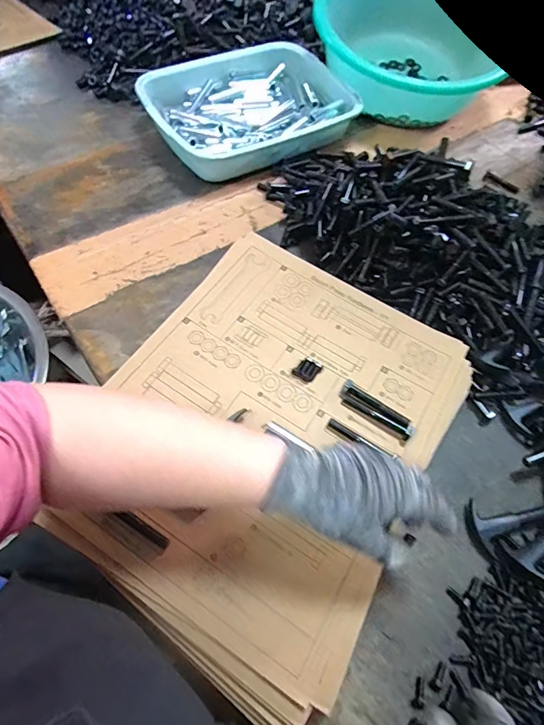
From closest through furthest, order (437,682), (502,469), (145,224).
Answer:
(437,682)
(502,469)
(145,224)

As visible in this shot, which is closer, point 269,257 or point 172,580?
point 172,580

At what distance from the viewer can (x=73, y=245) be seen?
560 millimetres

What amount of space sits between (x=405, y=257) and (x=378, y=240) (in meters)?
0.039

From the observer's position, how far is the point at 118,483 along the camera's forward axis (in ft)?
0.851

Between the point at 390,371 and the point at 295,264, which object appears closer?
the point at 390,371

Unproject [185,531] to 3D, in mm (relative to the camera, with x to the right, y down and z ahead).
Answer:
(-75, 146, 358)

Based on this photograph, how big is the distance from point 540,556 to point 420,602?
0.390 ft

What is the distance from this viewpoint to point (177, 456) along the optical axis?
10.61 inches

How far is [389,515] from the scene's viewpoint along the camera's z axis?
0.920 ft

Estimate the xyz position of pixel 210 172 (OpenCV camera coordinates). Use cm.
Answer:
(-9.2, -28.7, 62.6)

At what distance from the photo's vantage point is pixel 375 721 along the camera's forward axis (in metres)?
0.334

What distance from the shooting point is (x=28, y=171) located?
2.083 ft

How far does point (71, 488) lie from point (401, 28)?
3.214ft

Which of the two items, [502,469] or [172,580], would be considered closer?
[172,580]

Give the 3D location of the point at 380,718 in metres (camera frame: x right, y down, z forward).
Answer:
(0.087, 0.288, 0.335)

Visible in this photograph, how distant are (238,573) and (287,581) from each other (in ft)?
0.135

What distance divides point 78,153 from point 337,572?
27.58 inches

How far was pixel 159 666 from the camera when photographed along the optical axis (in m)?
0.242

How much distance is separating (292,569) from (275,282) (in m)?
0.312

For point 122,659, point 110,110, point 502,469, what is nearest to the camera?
point 122,659

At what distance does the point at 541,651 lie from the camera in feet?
1.156

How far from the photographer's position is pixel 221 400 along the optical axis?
42.5cm
